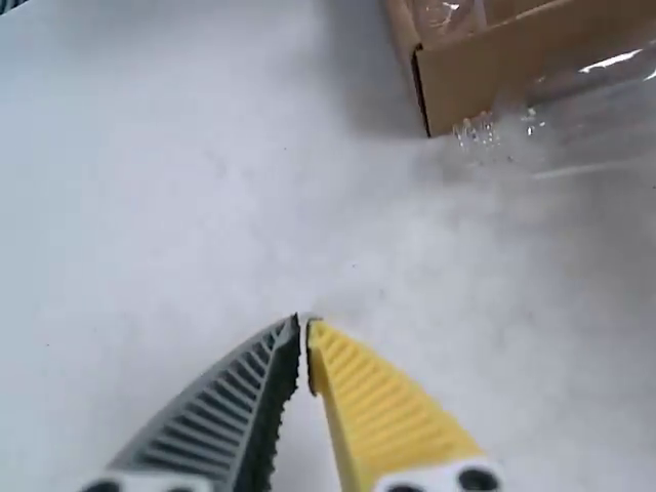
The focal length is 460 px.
Guess how far the spot at (x=572, y=97) is from the lens.
a: 11.8 inches
b: 6.8 inches
c: 20.5 inches
b
Guess how far the spot at (x=598, y=302) is from the lens.
a: 3.7 inches
b: 6.0 inches
b
Guess how far the spot at (x=411, y=320) is from the lens.
a: 1.9 inches
b: 6.6 inches
c: 3.5 inches
b
